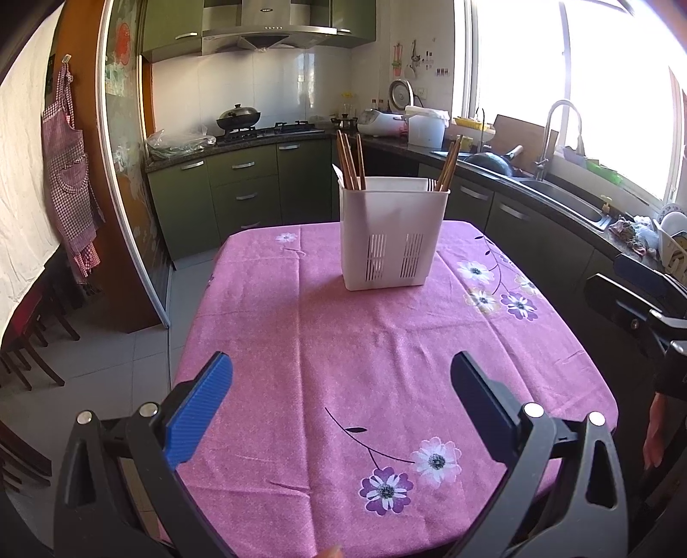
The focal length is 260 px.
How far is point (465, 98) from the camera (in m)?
1.268
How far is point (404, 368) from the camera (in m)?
0.286
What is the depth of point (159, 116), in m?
1.368
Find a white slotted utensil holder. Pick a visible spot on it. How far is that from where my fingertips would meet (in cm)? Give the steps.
Where the fingertips would meet: at (340, 350), depth ≈ 13.1 cm
White slotted utensil holder: at (393, 234), depth ≈ 34.1 cm
Forward = object depth − fingertip depth = 34.1 − 13.1 = 21.0 cm
Right of the fingertips ≈ 7.0 cm
Down from the fingertips ≈ -9.7 cm
Total distance = √(forward² + right² + down²) = √(21.0² + 7.0² + (-9.7)²) = 24.2 cm
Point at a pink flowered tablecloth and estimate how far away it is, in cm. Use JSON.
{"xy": [344, 344], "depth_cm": 31.7}
